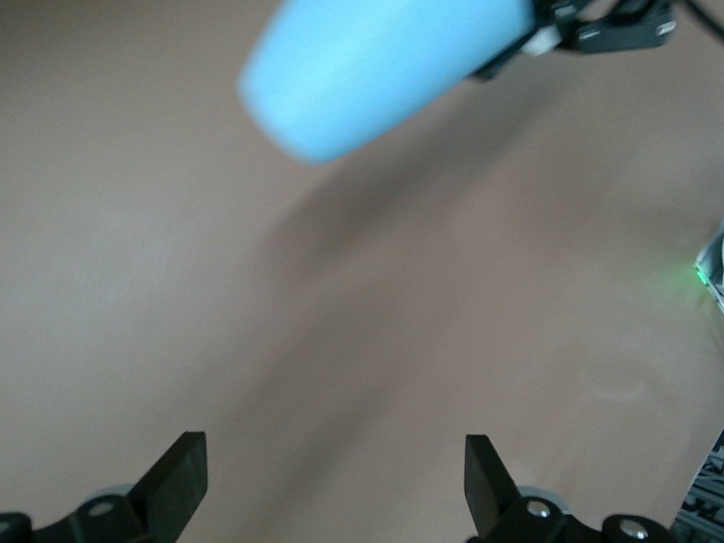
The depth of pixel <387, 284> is 559 mm.
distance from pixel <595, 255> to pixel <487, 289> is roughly 210 mm
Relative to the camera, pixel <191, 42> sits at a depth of 484 mm.
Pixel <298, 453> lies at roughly 516 mm from the camera.
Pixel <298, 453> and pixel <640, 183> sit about 676 mm from each other.
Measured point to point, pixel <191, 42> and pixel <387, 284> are 358 mm apart.
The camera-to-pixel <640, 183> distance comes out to 718 mm.
